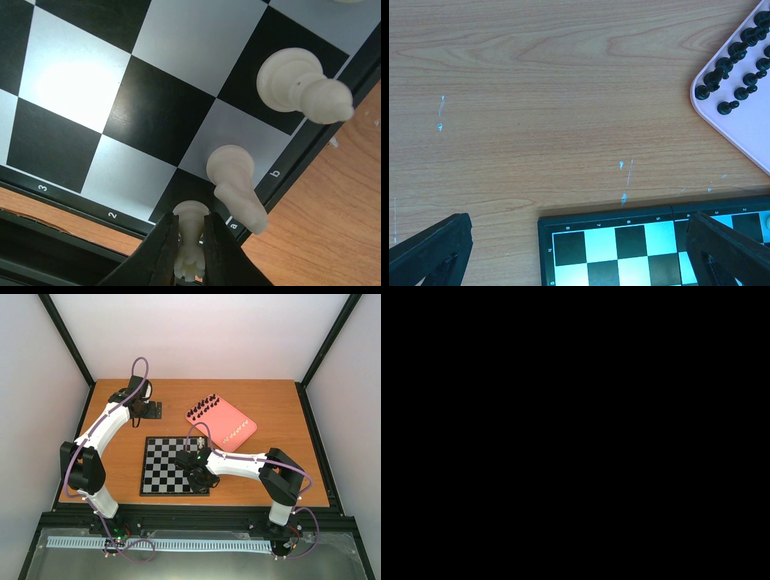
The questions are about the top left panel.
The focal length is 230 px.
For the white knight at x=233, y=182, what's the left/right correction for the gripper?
0.012 meters to the right.
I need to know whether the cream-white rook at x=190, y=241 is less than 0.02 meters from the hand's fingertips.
Yes.
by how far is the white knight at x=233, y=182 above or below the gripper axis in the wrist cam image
0.029 meters up.
